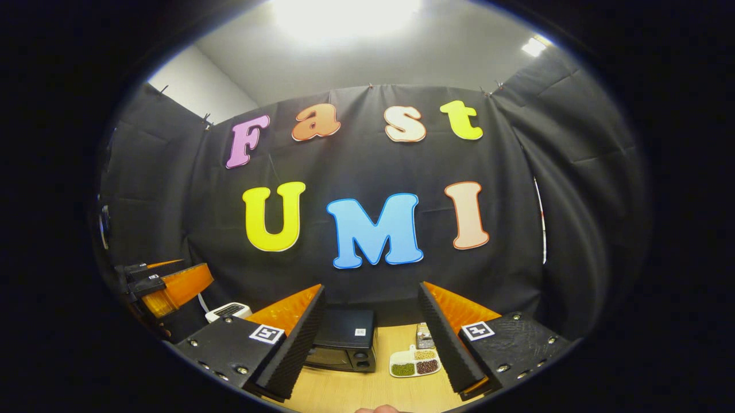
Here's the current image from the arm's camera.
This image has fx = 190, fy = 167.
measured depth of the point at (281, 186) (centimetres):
69.3
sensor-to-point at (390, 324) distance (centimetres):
63.6
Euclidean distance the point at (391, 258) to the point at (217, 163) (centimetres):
103.3
